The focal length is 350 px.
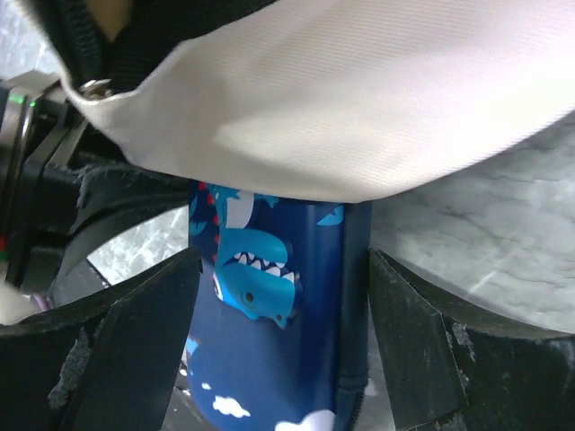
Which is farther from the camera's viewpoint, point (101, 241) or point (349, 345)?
point (101, 241)

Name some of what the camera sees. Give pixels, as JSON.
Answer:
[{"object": "student bag", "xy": [359, 99]}]

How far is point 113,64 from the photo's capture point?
105mm

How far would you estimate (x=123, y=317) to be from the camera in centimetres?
8.6

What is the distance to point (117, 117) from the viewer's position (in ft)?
0.365

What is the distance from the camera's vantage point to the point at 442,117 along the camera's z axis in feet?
0.351

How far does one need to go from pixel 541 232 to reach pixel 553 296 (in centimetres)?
2.3

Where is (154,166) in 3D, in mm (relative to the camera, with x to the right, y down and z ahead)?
(-56, -19, 142)

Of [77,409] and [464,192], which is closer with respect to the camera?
[77,409]

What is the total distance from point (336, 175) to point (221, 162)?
4.3 cm

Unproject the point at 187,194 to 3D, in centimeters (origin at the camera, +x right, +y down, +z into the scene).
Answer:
(-6.0, -1.1, 19.8)

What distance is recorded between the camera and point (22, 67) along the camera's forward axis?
47.0 cm

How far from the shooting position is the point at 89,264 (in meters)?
0.337

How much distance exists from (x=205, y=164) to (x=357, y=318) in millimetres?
83

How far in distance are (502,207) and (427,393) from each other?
3.37 inches

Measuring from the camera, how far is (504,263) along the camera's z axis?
0.134 metres

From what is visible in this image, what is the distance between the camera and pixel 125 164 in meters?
0.143

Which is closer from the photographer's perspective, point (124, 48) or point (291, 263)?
point (124, 48)
